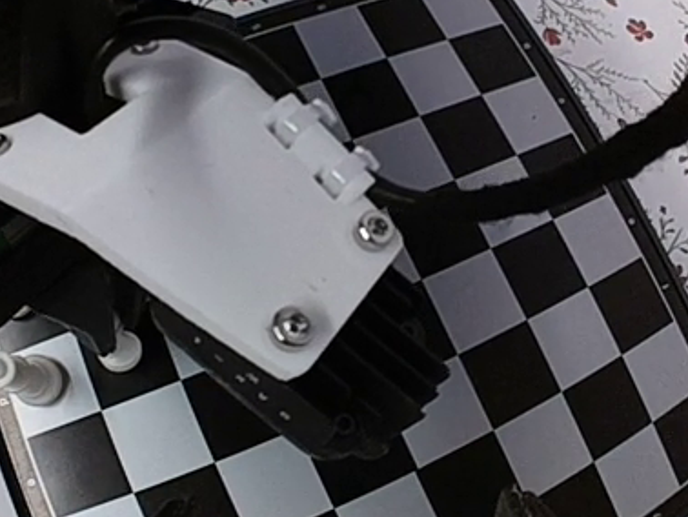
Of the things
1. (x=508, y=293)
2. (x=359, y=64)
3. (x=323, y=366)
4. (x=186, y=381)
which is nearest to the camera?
(x=323, y=366)

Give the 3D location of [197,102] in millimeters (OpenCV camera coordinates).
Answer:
(-27, -29, 111)

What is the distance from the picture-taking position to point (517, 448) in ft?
0.717

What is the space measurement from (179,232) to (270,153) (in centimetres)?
2.3

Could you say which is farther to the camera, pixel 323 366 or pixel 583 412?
pixel 583 412

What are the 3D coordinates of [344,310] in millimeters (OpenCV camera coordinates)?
(0, 9, 102)

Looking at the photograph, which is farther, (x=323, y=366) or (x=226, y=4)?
(x=226, y=4)

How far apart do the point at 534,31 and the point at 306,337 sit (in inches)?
9.26

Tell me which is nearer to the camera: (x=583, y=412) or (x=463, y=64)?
(x=583, y=412)

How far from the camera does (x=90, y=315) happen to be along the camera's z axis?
151 mm

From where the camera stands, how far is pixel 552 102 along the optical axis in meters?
0.263

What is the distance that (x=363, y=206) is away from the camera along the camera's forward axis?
0.112 meters

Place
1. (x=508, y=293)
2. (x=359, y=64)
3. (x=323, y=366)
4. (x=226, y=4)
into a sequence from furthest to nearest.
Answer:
(x=226, y=4), (x=359, y=64), (x=508, y=293), (x=323, y=366)

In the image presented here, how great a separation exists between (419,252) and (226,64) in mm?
133

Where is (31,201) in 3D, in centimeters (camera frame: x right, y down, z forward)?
(-5.4, -0.9, 9.7)

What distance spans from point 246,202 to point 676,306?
21.3 cm

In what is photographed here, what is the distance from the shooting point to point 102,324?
0.162 m

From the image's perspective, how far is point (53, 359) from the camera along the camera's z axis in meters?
0.209

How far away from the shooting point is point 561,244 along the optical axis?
243mm

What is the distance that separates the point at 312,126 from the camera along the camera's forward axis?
0.114 meters

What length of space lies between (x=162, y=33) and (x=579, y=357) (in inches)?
7.56

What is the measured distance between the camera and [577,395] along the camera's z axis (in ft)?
0.743

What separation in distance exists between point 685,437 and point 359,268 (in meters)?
0.198
